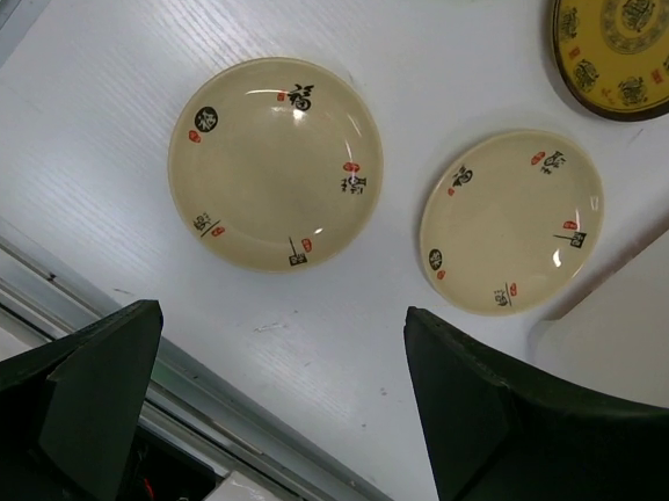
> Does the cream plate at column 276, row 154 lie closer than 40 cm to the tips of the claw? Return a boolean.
true
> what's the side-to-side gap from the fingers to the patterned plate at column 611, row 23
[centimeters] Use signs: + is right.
22.8
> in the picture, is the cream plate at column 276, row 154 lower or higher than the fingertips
higher
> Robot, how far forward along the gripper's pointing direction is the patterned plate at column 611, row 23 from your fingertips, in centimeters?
25.6
